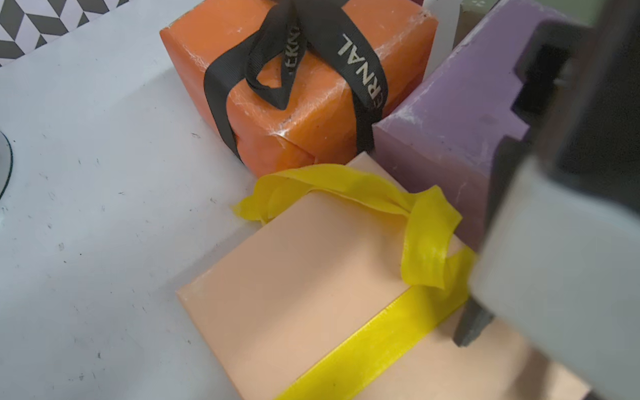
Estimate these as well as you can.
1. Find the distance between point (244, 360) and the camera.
148 millimeters.
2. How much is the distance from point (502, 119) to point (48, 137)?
364 millimeters.
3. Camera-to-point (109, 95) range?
323 millimeters.
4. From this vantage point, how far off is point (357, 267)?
167 millimeters.
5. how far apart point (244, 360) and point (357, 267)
67 millimeters.
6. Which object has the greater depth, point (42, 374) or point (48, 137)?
Point (48, 137).
